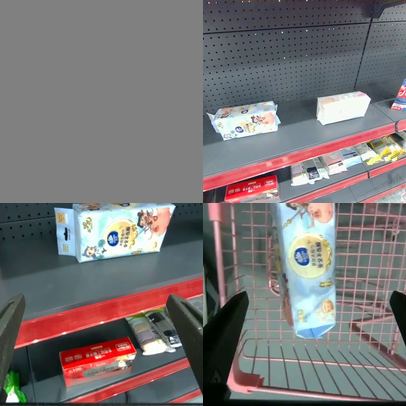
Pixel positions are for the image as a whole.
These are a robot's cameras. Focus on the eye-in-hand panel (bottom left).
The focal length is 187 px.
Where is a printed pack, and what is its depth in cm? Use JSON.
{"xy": [115, 232], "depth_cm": 38.3}
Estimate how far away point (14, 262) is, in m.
0.431
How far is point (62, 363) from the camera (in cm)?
56.5
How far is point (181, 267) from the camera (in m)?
0.397
